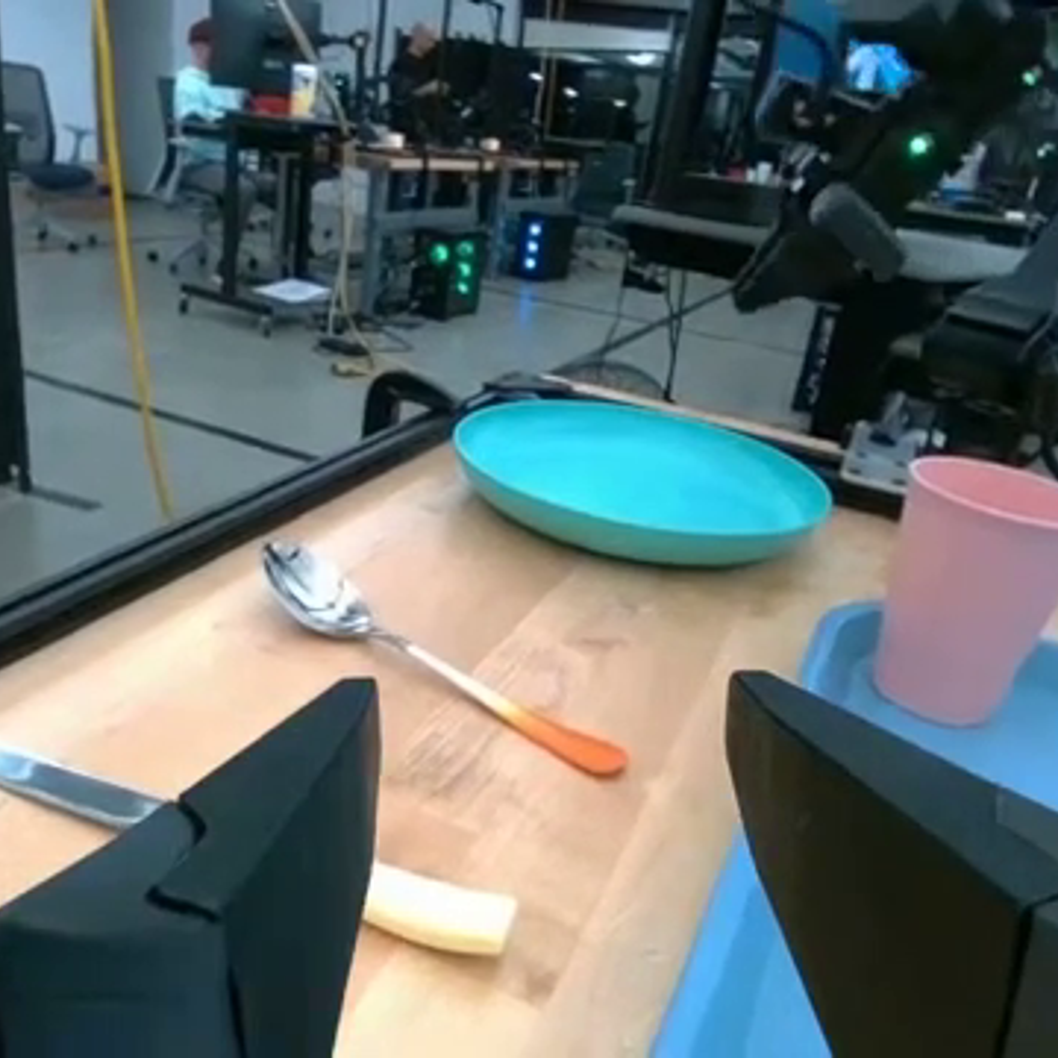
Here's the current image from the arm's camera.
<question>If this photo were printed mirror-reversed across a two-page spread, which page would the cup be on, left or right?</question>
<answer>Left</answer>
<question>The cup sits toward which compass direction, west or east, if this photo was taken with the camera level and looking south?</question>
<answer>West</answer>
